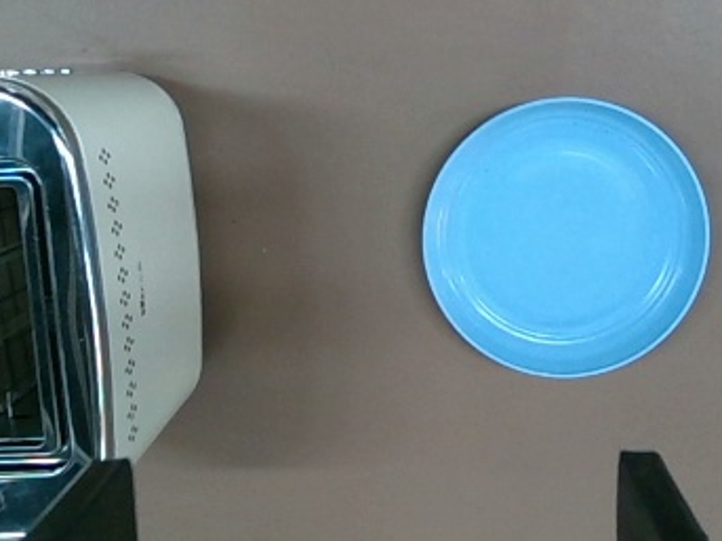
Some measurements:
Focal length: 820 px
The plate @ x=565, y=224 has a width of 7.8 inches.
